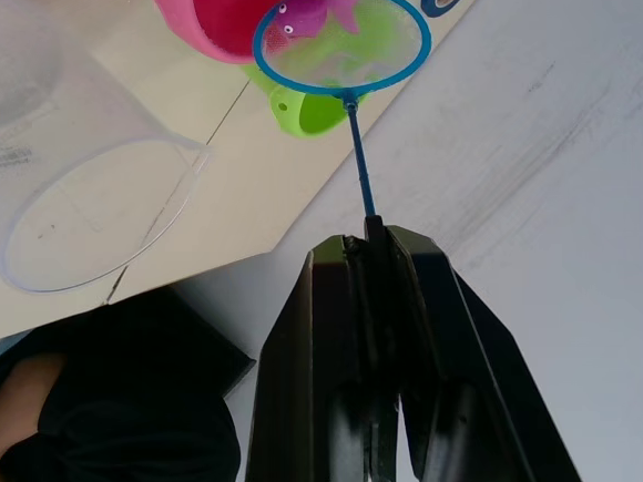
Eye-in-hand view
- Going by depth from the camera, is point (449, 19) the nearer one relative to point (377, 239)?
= no
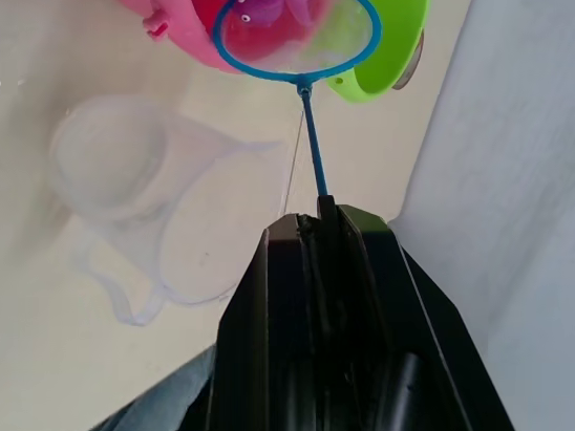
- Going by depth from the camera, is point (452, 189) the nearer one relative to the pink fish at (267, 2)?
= no
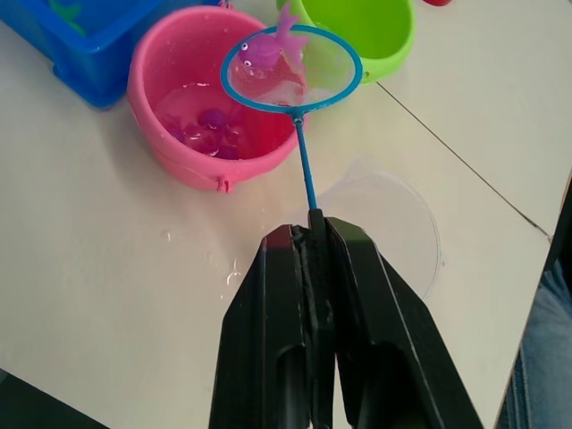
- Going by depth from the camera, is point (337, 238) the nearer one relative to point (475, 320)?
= yes
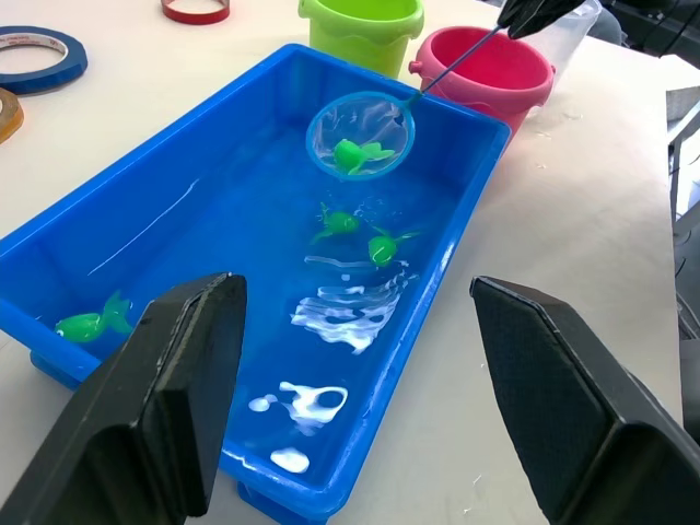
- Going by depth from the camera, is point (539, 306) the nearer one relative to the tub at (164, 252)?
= yes
